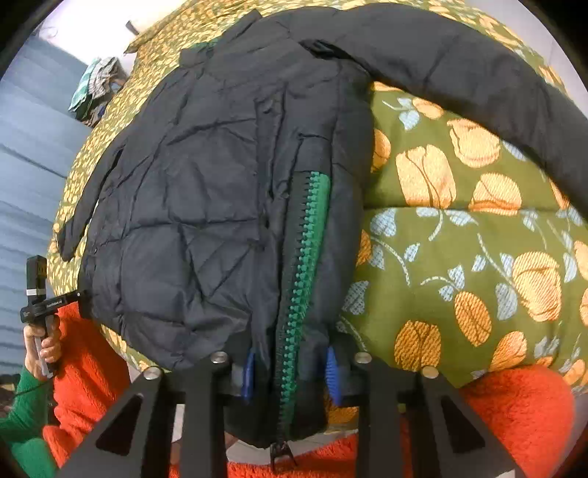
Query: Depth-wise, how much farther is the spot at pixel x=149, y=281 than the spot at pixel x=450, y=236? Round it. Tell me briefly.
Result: 5 cm farther.
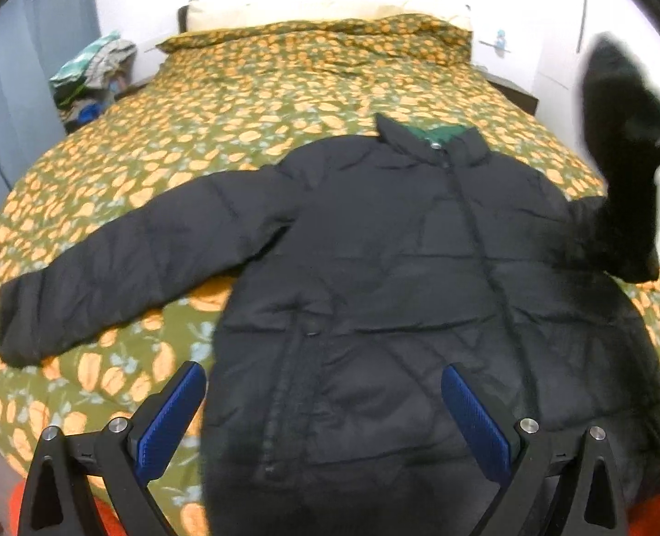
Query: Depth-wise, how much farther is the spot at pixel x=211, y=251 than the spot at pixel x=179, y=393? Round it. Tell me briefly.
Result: 19 cm farther.
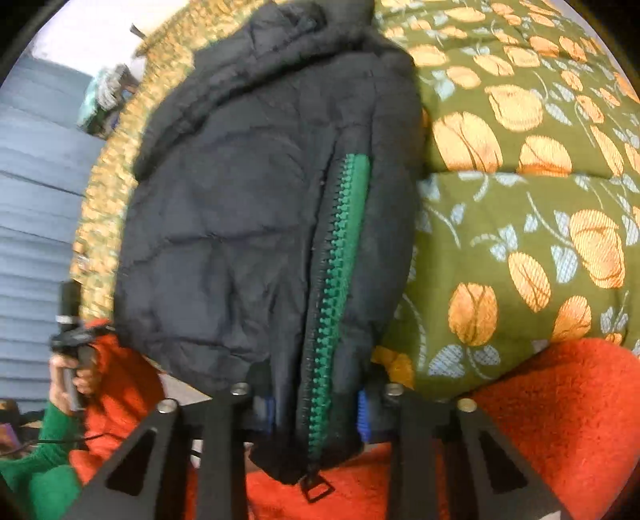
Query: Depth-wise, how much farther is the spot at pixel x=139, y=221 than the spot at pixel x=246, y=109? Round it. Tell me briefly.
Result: 9 cm farther.
